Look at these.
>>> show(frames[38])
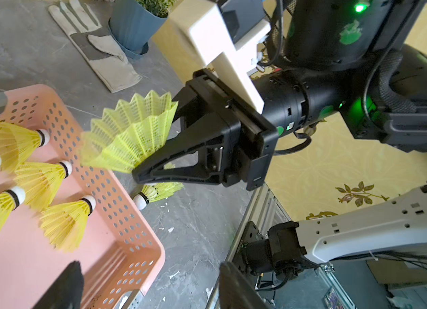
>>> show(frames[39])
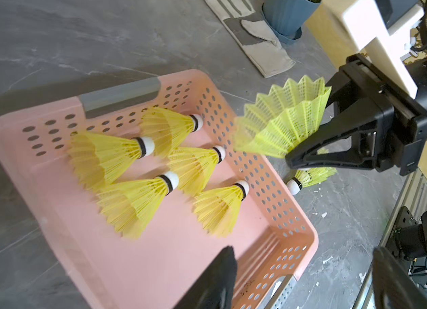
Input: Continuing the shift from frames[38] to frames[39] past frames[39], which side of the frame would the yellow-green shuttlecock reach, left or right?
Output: right
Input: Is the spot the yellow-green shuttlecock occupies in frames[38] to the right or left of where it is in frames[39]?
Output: left
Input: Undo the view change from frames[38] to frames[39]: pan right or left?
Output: right
